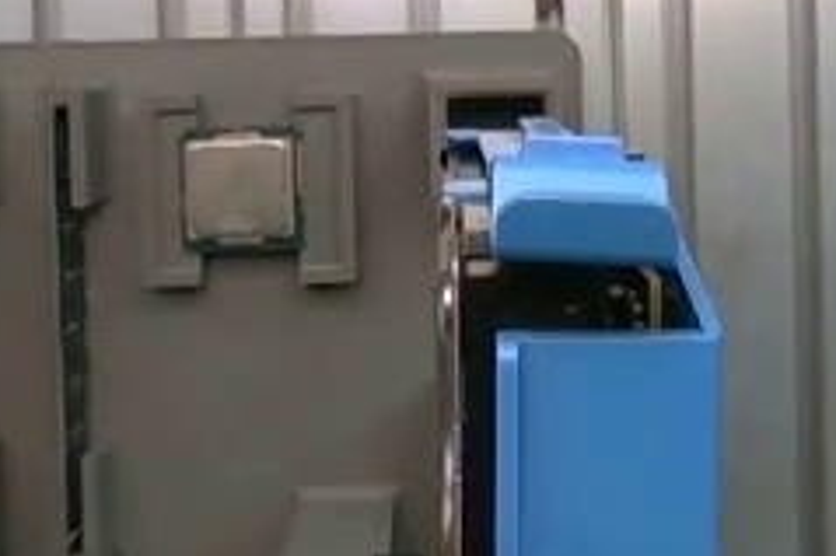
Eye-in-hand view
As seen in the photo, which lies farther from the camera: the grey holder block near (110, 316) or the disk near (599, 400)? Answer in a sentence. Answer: As for the grey holder block near (110, 316) and the disk near (599, 400), the farther away is the grey holder block.
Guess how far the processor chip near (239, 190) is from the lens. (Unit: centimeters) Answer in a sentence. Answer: The estimated depth of the processor chip near (239, 190) from the camera is 42.0 centimeters.
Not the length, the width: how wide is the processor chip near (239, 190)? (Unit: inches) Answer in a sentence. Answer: A gripper closing on the processor chip near (239, 190) needs an opening of about 1.3 inches.
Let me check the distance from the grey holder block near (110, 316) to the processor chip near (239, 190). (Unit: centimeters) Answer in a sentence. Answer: The straight-line distance between the grey holder block near (110, 316) and the processor chip near (239, 190) is 6.0 centimeters.
